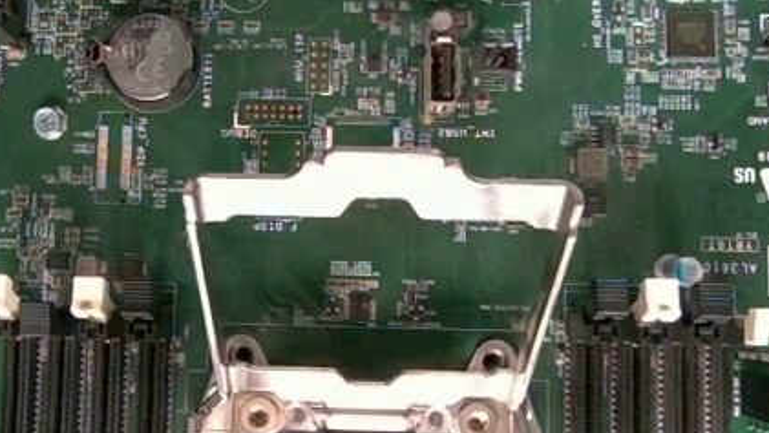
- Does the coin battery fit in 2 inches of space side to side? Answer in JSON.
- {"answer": true}
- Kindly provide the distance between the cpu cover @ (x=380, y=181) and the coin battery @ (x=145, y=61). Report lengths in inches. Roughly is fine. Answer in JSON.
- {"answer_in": 3}
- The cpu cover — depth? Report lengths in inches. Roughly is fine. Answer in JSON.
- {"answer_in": 4}
